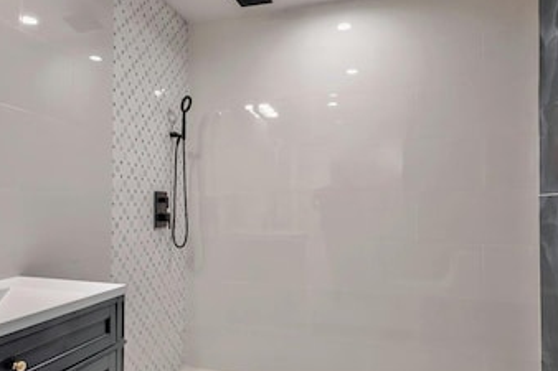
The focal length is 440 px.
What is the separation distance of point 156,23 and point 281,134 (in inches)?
38.9

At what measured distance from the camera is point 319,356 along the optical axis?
2670mm

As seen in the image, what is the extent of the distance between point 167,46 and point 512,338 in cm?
251

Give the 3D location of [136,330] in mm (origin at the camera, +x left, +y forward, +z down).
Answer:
(759, 2236, 767)

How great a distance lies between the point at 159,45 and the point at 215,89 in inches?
18.8

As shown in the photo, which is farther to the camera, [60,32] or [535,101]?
[535,101]

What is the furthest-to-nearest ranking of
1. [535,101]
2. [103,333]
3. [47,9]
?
[535,101]
[47,9]
[103,333]

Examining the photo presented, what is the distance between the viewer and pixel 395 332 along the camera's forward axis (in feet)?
8.52

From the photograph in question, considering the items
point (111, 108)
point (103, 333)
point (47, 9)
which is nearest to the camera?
point (103, 333)

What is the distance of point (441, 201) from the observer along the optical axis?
8.48ft

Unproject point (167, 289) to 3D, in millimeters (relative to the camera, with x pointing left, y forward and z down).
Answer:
(683, 2598, 630)

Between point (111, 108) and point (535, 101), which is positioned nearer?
point (111, 108)

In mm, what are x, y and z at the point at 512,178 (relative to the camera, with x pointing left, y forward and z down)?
(-1200, 2518, -30)

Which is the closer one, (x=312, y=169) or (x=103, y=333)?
(x=103, y=333)

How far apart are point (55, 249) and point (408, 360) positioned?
1979 millimetres

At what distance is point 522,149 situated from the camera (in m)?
2.52

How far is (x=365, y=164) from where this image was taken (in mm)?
2675

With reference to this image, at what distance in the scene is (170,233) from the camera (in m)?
2.71

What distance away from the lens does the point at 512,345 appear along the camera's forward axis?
2.47 m

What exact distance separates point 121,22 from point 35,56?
0.67 metres

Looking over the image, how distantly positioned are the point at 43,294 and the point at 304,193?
5.71 ft

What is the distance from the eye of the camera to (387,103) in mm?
2663

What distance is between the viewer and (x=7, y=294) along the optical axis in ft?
4.14
